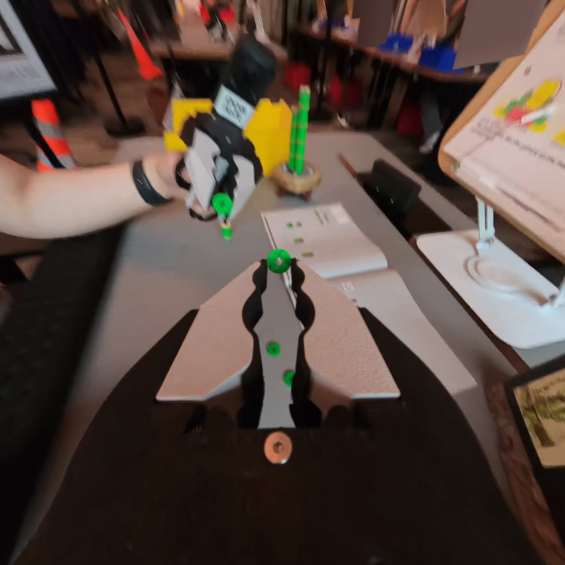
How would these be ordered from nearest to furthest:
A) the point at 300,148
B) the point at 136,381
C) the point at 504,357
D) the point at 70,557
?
the point at 70,557 → the point at 136,381 → the point at 504,357 → the point at 300,148

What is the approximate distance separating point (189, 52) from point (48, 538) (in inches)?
72.42

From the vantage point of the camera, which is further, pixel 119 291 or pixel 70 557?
pixel 119 291

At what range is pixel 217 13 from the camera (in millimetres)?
1446

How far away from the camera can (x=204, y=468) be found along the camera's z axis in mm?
47

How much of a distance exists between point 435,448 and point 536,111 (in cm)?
40.6

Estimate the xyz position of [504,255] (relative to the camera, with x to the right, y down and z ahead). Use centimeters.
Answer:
(39.2, -4.7, 41.8)

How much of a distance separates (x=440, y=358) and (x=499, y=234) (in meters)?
1.978

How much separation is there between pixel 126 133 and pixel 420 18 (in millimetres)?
2747

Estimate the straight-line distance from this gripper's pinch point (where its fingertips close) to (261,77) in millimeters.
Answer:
218

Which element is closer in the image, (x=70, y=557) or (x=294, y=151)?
(x=70, y=557)

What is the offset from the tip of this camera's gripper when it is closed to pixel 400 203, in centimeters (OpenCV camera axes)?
(24.8, -15.2, 34.2)

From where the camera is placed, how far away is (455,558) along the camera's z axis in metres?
0.037

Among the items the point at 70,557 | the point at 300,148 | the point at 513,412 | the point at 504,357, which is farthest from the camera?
the point at 300,148

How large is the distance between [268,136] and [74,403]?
537 millimetres

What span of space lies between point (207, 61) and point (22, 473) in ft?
6.082

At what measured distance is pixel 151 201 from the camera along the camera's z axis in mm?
353

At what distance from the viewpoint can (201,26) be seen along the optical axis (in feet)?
6.272

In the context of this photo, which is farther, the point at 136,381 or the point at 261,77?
the point at 261,77

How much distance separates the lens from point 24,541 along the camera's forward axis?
18.0 cm

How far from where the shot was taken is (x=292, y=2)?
14.199 feet

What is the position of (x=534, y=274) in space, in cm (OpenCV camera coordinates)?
(41.5, -1.3, 39.1)

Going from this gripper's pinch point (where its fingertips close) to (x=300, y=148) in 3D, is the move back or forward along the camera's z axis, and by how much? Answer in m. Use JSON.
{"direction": "forward", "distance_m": 0.293}

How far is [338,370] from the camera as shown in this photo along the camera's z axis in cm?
7.1

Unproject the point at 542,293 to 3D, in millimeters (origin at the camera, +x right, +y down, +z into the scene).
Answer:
(399, 16, 364)

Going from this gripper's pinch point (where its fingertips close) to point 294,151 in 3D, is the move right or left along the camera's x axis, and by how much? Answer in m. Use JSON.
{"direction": "right", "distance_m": 0.025}

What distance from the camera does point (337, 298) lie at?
3.97 inches
